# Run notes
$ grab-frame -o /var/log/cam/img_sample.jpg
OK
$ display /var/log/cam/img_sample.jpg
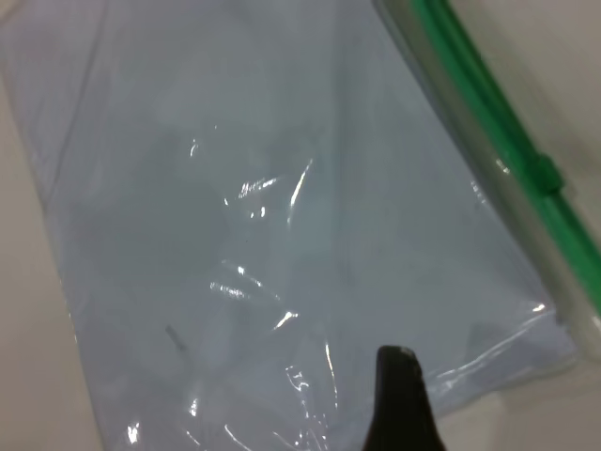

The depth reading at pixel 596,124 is 191 mm.
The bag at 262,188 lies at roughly 253 mm from the camera.
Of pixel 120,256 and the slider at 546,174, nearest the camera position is the slider at 546,174.
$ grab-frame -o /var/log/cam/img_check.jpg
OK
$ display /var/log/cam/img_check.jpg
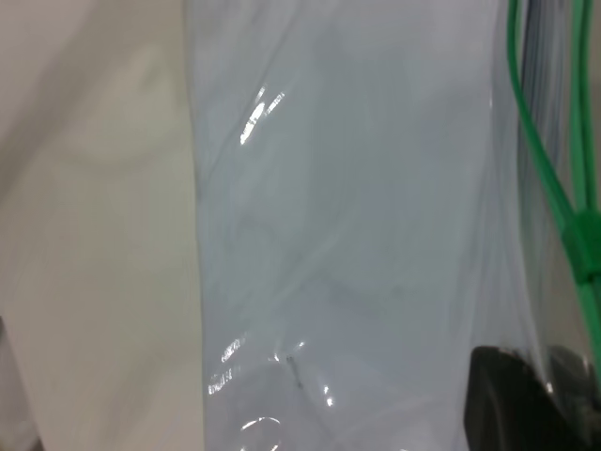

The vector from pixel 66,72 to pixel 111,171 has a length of 116 mm.
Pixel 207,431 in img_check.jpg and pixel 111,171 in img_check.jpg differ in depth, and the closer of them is pixel 207,431 in img_check.jpg.
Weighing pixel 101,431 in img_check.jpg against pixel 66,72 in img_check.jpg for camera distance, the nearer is pixel 101,431 in img_check.jpg.
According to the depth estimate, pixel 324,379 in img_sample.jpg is 229 mm from the camera.
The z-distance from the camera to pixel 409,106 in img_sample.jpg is 223 mm.
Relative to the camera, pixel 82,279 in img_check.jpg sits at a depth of 360 mm.
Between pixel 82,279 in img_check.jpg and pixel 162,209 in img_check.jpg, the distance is 80 mm.
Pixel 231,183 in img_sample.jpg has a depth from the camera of 262 mm.
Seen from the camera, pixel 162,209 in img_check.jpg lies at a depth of 325 mm.
